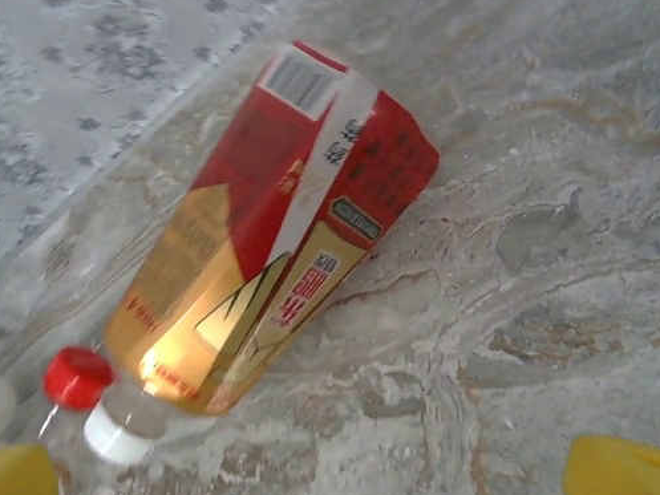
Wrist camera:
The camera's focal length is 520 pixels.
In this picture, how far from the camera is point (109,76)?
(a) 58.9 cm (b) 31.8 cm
b
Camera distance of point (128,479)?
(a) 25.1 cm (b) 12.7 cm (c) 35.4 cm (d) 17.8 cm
a
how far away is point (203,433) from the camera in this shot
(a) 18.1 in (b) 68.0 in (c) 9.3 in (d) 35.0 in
c
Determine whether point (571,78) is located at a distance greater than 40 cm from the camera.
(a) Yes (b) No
b
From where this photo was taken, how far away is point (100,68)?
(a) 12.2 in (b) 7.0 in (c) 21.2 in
a
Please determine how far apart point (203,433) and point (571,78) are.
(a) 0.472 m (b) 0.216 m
b
